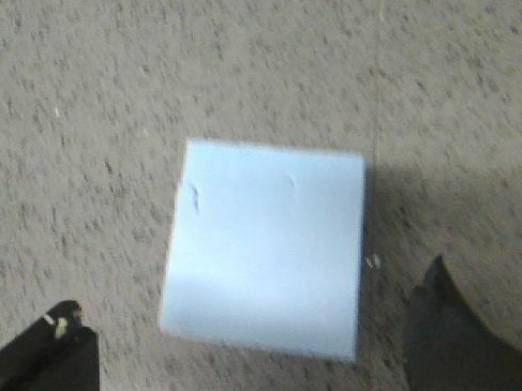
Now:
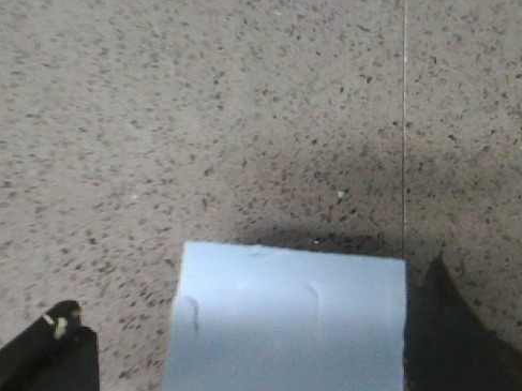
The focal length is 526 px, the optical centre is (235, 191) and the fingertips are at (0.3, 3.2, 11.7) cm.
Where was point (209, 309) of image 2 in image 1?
[206, 196]
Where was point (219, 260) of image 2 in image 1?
[215, 157]
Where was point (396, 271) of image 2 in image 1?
[357, 167]
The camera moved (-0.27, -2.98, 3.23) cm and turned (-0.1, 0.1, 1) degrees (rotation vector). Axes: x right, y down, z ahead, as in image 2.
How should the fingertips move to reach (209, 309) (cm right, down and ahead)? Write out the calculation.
Match in image 1: (206, 196)
Lens distortion: small
Without the rotation = (206, 196) rotated by (0.1, -0.1, -1) degrees = (205, 196)
Shift in y = 196 − 309 = -113 px
Pixels from centre = 196 − 191 = 5 px
Depth = (focal length × move down − pixels from centre × move ahead) / shift = (526 × (-2.98) − 5 × 3.23) / (-113) = (-1567.48 − 16.15) / (-113) = -1583.63 / (-113) = 14.0 cm
Right of the camera = (x − centre x) × depth / focal length = (209 − 235) × 14.0 / 526 = -0.7 cm
Down from the camera = (y − centre y) × depth / focal length = (309 − 191) × 14.0 / 526 = 3.1 cm
From the fingertips = (right, down, depth) − fingertips = (-0.7, 3.1, 14.0) − (0.3, 3.2, 11.7) = (-1.0, -0.1, 2.3) cm
Between the fingers? no
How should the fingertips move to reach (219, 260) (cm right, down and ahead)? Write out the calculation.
Match in image 1: (215, 157)
Lens distortion: small
Without the rotation = (215, 157) rotated by (0.1, -0.1, -1) degrees = (213, 156)
Shift in y = 156 − 260 = -104 px
Pixels from centre = 156 − 191 = -35 px
Depth = (focal length × move down − pixels from centre × move ahead) / shift = (526 × (-2.98) − (-35) × 3.23) / (-104) = (-1567.48 − (-113.05)) / (-104) = -1454.43 / (-104) = 14.0 cm
Right of the camera = (x − centre x) × depth / focal length = (219 − 235) × 14.0 / 526 = -0.4 cm
Down from the camera = (y − centre y) × depth / focal length = (260 − 191) × 14.0 / 526 = 1.8 cm
From the fingertips = (right, down, depth) − fingertips = (-0.4, 1.8, 14.0) − (0.3, 3.2, 11.7) = (-0.7, -1.4, 2.3) cm
Between the fingers? no
